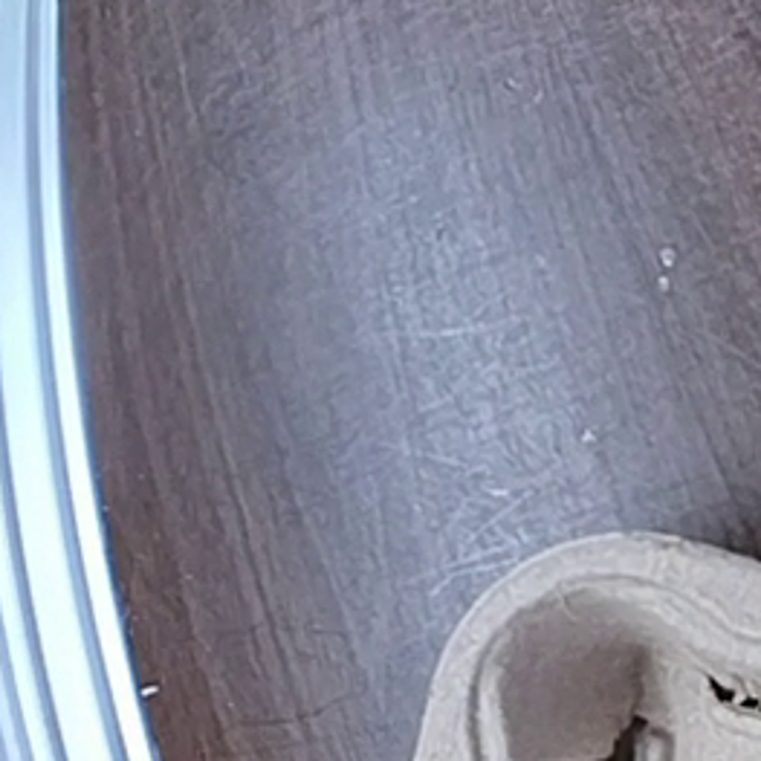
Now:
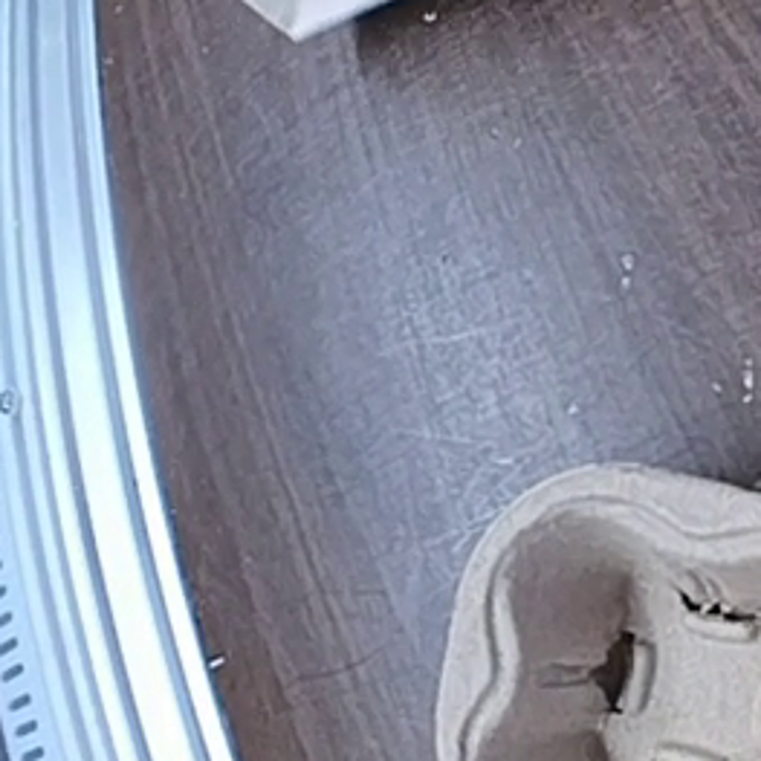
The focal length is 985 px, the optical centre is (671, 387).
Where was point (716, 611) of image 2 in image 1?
[752, 705]
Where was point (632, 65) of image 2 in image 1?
[686, 13]
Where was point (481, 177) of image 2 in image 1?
[491, 137]
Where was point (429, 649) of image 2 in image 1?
[396, 709]
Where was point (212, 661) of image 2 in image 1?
[144, 688]
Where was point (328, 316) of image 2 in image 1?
[295, 293]
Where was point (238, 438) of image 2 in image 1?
[183, 430]
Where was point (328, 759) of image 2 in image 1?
out of view
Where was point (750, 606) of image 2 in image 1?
out of view
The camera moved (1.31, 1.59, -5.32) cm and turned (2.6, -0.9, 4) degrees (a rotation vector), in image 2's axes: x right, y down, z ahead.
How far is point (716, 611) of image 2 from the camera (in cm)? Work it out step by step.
Same point in image 1: (752, 705)
Lens distortion: too large to triangulate
Depth ≈ 24.7 cm
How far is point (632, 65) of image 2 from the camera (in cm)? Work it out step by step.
Same point in image 1: (686, 13)
Lens distortion: too large to triangulate
Depth ≈ 28.6 cm
